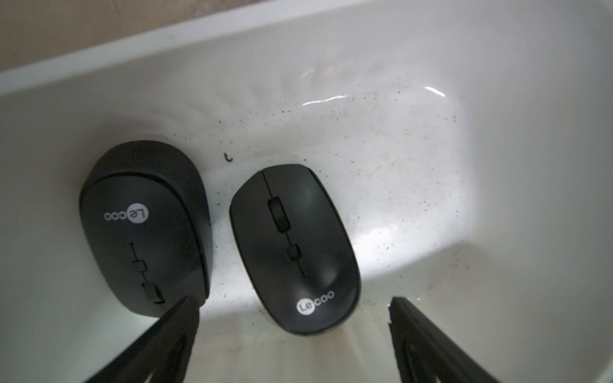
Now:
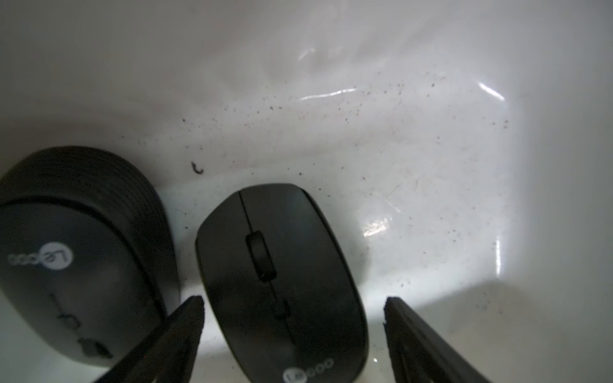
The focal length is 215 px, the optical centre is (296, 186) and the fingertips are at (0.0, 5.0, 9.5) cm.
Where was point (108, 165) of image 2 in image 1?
[169, 152]
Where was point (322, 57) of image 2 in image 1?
[319, 75]
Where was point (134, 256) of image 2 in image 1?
[188, 216]
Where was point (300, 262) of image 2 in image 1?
[307, 222]
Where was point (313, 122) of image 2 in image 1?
[313, 121]
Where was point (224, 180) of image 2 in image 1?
[248, 166]
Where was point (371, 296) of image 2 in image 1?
[363, 257]
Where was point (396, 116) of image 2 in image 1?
[374, 115]
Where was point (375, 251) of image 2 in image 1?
[365, 220]
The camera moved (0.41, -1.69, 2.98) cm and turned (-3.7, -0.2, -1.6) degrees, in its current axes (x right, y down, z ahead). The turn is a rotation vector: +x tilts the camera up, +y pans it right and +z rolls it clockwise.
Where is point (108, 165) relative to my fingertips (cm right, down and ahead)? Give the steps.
Same point in image 1: (169, 152)
Lens distortion: small
With the camera's turn undone = (169, 152) rotated by (3.7, 0.2, 1.6) degrees = (170, 134)
Disparity in x = 170 - 108 = 62 px
Pixels from centre = 170 - 296 = -126 px
Depth = (focal length * move right - pixels from centre * move ahead) / disparity = (215 * 0.41 - (-126) * 2.98) / 62 = (88.15 - (-375.48)) / 62 = 463.63 / 62 = 7.5 cm
Right of the camera = (x - centre x) * depth / focal length = (108 - 296) * 7.5 / 215 = -6.6 cm
Down from the camera = (y - centre y) * depth / focal length = (165 - 186) * 7.5 / 215 = -0.7 cm
Offset = (right, down, depth) - fingertips = (-6.6, -0.7, 7.5) - (0.0, 5.0, 9.5) = (-6.6, -5.7, -2.0) cm
Would closing now pinch that exact spot? no
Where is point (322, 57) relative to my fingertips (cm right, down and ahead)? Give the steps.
Same point in image 1: (319, 75)
Lens distortion: small
With the camera's turn undone = (319, 75) rotated by (3.7, 0.2, 1.6) degrees = (324, 57)
Disparity in x = 324 - 322 = 2 px, too small to triangulate
Depth by eye ≈ 8.2 cm
Right of the camera ≈ 1.0 cm
Down from the camera ≈ -4.6 cm
Offset = (right, down, depth) - fingertips = (1.0, -4.6, 8.2) - (0.0, 5.0, 9.5) = (1.0, -9.6, -1.3) cm
Would closing now pinch that exact spot? no
